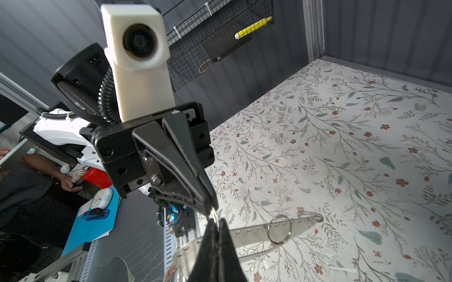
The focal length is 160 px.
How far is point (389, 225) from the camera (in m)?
0.294
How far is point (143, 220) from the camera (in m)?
0.601
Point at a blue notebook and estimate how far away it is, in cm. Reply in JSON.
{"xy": [87, 231], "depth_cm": 70.8}
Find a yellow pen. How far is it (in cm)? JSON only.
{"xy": [245, 31], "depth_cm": 45.7}
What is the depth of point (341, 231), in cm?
32.0
